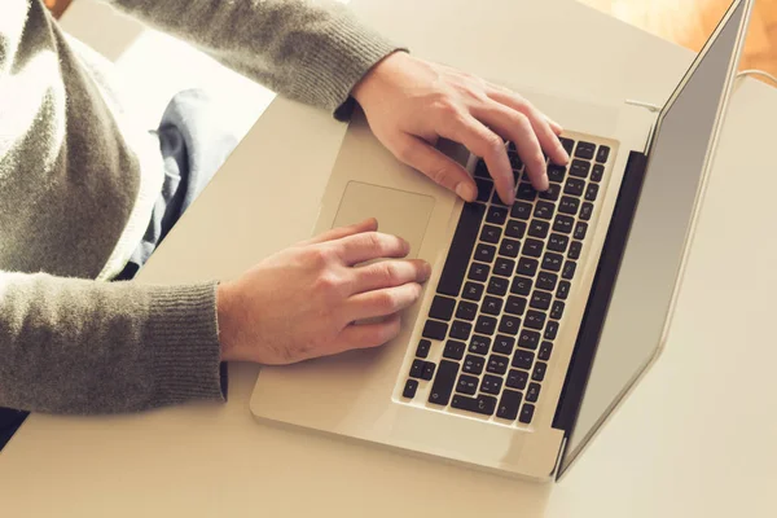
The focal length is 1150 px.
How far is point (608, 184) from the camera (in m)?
1.040
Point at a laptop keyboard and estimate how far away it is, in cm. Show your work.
Location: (506, 289)
Edge pixels: (455, 408), (571, 141)
Span in pixels = √((571 − 455)² + (408 − 141)²) = 291 px
True span ≈ 25.3 cm
Depth = focal length × true span ÷ span in pixels = 1150 × 25.3 ÷ 291 = 100.0 cm
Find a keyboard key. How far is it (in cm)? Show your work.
Location: (461, 249)
Edge pixels: (446, 294), (475, 203)
Span in pixels = √((475 − 446)² + (294 − 203)²) = 96 px
True span ≈ 8.5 cm
Depth = focal length × true span ÷ span in pixels = 1150 × 8.5 ÷ 96 = 101.8 cm
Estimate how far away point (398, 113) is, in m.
1.072
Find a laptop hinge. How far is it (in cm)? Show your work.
Location: (600, 294)
Edge pixels: (561, 429), (641, 154)
Span in pixels = √((641 − 561)² + (429 − 154)²) = 286 px
True span ≈ 24.6 cm
Depth = focal length × true span ÷ span in pixels = 1150 × 24.6 ÷ 286 = 98.9 cm
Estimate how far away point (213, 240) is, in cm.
106.9
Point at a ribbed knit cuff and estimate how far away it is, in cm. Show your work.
Location: (185, 345)
Edge pixels: (181, 286), (189, 399)
Span in pixels = √((189 − 181)² + (399 − 286)²) = 113 px
True span ≈ 9.6 cm
Depth = focal length × true span ÷ span in pixels = 1150 × 9.6 ÷ 113 = 97.7 cm
